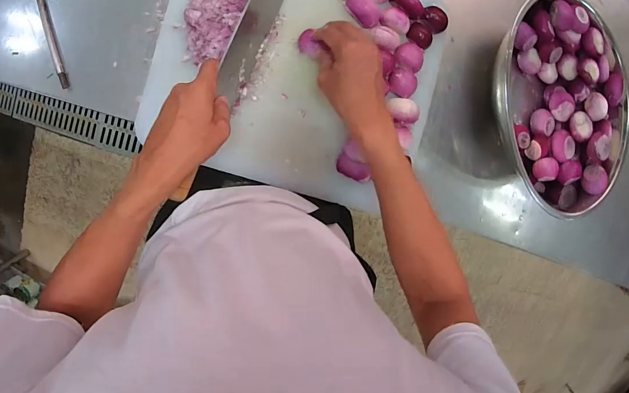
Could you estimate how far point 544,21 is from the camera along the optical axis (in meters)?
0.433

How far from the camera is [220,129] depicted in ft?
1.058

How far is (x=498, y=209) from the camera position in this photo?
57.3 cm

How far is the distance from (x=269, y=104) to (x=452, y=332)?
0.350m

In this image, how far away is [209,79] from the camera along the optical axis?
1.037 ft

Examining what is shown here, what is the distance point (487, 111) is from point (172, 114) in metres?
0.481

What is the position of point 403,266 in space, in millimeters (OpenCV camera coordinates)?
(105, 81, 398)

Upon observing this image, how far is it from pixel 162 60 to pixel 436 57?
38.8cm

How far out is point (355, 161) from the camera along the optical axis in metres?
0.456

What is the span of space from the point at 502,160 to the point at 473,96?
12.4 centimetres

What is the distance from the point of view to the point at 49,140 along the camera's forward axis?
1248 mm

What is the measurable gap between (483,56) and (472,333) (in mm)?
428

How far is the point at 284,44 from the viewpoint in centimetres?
43.8

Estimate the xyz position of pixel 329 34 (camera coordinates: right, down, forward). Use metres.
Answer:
(0.022, -0.184, 0.376)

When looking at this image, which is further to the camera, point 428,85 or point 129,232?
point 428,85

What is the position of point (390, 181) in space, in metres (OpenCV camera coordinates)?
(0.083, -0.016, 0.377)

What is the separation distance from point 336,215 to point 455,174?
21.5 cm

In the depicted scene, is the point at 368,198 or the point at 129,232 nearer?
the point at 129,232

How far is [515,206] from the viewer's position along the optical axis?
0.583 m

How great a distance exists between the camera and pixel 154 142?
305 mm
